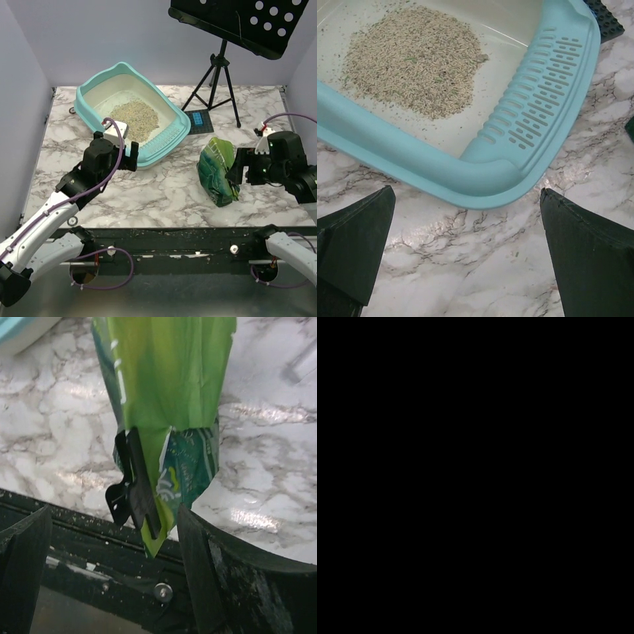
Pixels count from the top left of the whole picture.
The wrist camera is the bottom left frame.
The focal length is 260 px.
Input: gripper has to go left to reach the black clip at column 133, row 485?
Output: no
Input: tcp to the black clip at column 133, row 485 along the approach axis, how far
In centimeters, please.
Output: 4 cm
